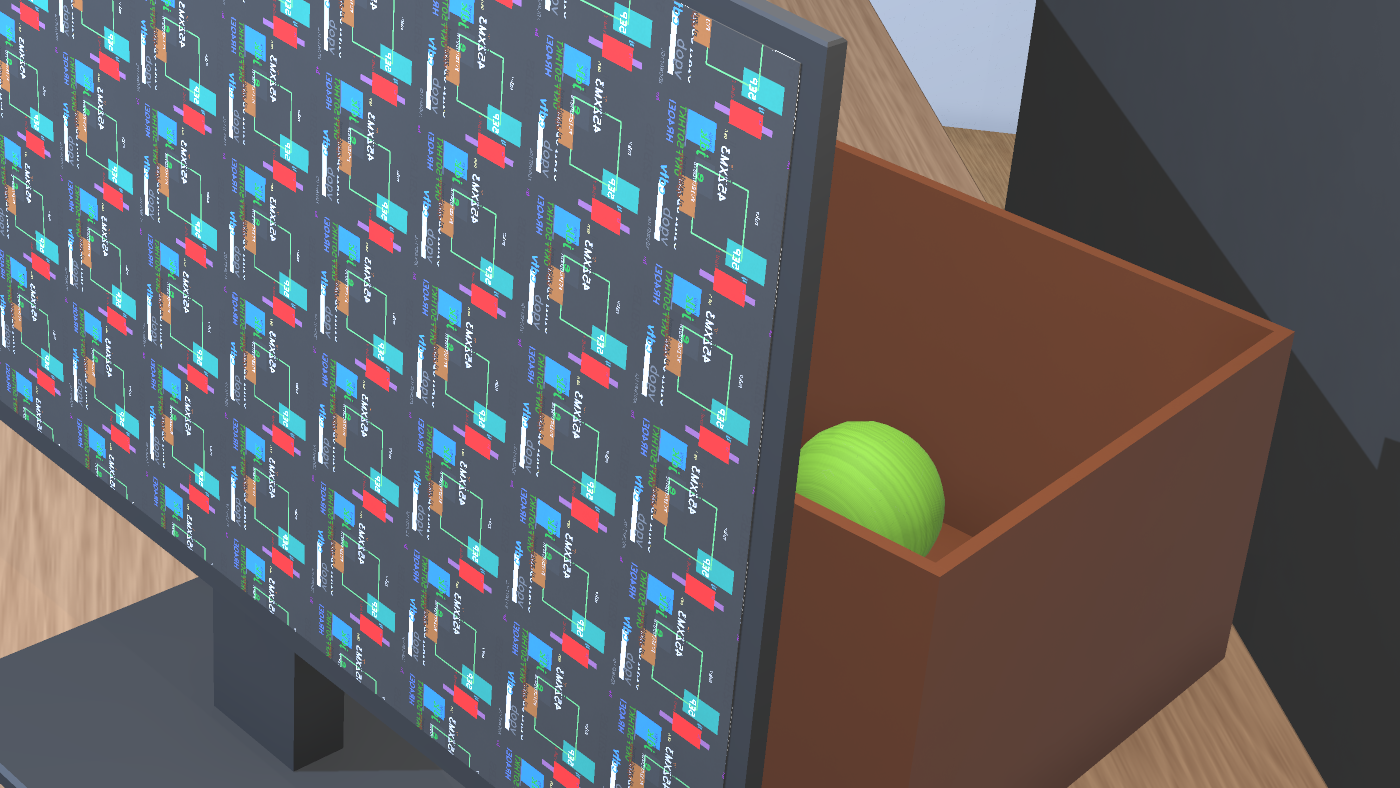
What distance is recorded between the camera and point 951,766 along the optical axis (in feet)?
3.568

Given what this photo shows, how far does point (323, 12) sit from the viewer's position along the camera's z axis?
3.102ft

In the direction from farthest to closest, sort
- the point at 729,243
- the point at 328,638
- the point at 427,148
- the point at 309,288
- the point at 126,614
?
the point at 126,614 → the point at 328,638 → the point at 309,288 → the point at 427,148 → the point at 729,243

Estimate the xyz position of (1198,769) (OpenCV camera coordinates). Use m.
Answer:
(0.212, 0.160, 1.208)

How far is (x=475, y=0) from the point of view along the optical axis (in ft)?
2.896

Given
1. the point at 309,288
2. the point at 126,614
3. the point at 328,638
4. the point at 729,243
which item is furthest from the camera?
the point at 126,614

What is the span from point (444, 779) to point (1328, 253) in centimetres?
83.6

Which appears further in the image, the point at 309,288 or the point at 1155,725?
the point at 1155,725

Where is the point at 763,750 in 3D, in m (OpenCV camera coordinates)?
(0.020, 0.114, 0.905)

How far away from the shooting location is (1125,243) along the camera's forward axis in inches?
83.91

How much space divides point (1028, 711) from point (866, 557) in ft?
0.436

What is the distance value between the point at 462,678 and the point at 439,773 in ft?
0.497

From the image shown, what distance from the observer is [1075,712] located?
1.165 m

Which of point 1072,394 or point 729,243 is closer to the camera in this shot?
point 729,243

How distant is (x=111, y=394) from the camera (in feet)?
3.730

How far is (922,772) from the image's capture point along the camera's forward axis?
3.505 ft

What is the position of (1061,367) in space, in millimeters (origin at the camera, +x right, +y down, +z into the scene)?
(162, -12, 1273)

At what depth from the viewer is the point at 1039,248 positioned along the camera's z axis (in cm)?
125.6

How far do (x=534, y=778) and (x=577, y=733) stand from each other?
3.8cm

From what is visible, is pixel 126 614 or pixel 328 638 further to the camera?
pixel 126 614

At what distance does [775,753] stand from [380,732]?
6.84 inches

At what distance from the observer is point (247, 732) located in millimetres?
1162
